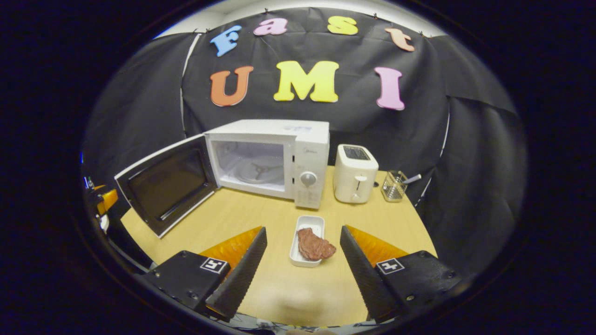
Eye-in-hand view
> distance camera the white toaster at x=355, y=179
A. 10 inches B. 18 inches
B
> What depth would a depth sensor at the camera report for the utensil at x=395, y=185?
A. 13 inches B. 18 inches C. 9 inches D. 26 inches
B
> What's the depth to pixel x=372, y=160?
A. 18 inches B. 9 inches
A
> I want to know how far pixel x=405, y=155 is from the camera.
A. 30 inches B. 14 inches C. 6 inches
A
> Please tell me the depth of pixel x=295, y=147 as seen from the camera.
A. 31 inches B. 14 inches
B
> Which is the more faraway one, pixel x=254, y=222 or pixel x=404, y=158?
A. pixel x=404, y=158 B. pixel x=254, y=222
A
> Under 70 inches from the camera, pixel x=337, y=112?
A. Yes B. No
A
